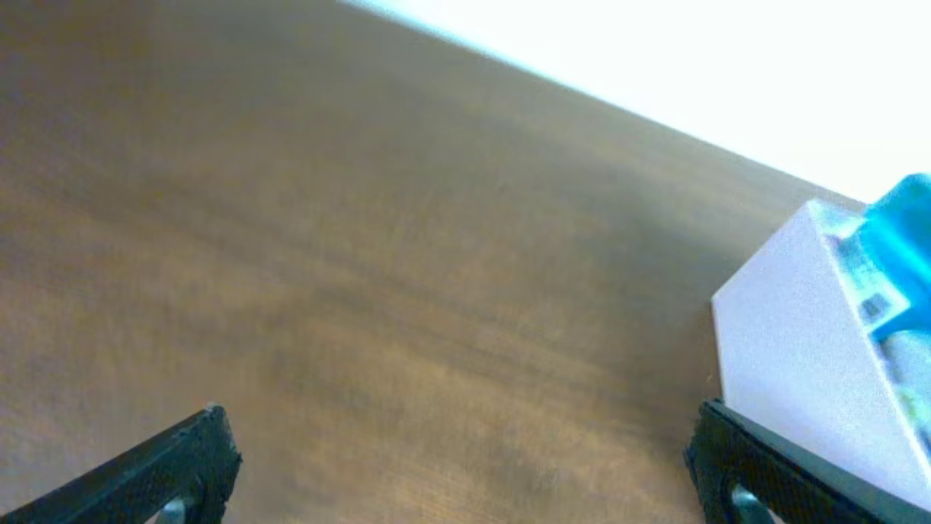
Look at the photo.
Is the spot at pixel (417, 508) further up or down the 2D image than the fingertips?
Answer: down
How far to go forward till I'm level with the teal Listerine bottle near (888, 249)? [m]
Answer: 0.142
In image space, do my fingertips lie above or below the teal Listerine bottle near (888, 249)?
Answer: below
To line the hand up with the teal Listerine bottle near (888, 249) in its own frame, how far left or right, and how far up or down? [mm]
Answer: right 210, then down 24
